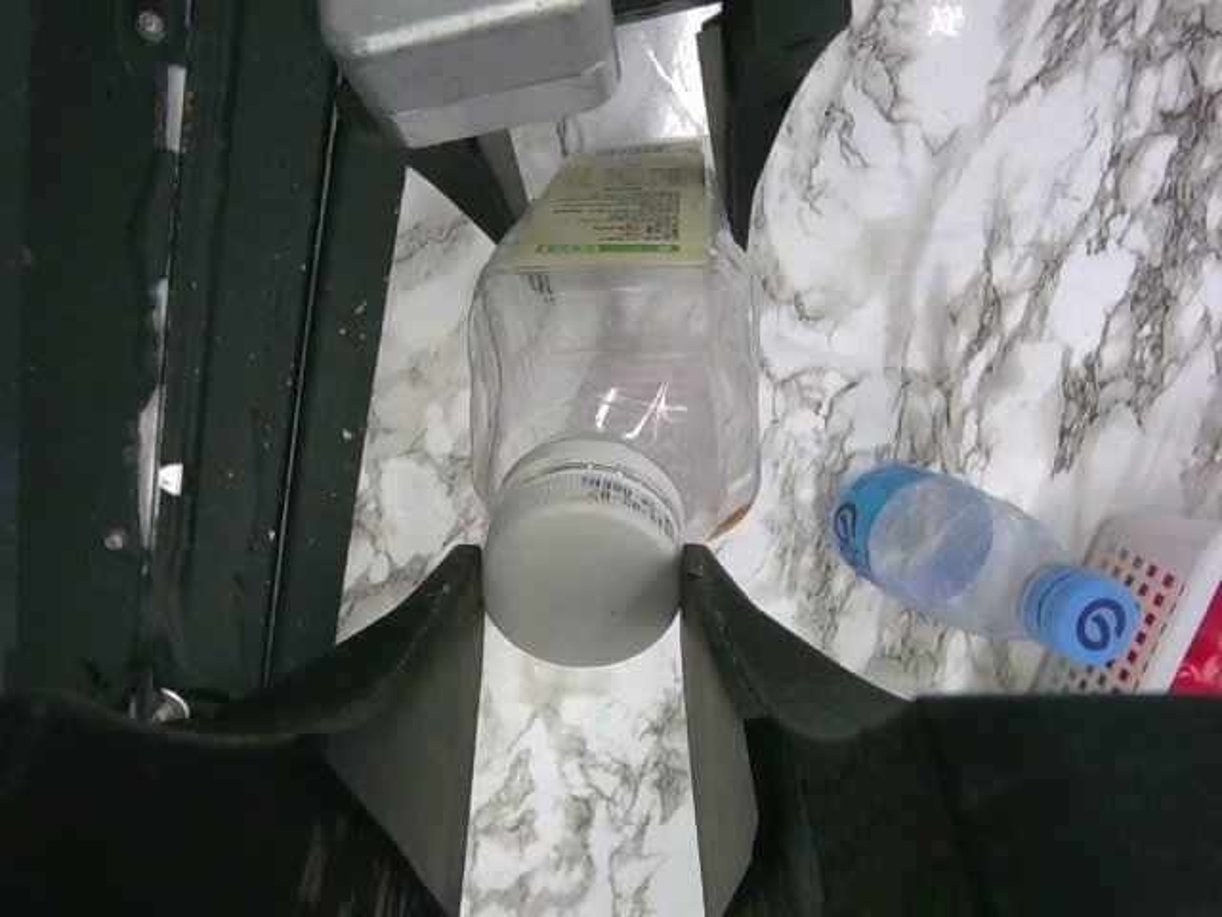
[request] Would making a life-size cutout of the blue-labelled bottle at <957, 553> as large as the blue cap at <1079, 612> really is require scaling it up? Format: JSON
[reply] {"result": "no"}
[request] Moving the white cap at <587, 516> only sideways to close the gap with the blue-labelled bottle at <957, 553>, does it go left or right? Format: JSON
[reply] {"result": "right"}
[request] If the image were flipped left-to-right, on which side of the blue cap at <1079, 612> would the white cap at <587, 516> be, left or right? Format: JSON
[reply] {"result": "right"}
